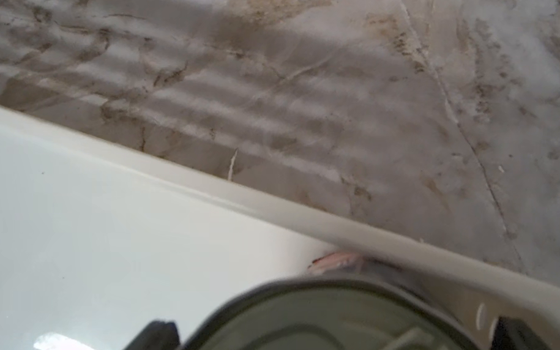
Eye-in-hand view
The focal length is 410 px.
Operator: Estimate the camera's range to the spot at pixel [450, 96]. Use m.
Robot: 0.172 meters
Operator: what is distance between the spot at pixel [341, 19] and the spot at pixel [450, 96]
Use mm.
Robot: 60 millimeters
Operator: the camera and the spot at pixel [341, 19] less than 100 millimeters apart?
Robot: nope
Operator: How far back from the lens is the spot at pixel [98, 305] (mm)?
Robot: 205 millimeters
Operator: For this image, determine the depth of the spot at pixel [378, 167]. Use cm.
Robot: 18.0 centimeters
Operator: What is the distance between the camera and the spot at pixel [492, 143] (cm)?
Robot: 16.8 centimeters
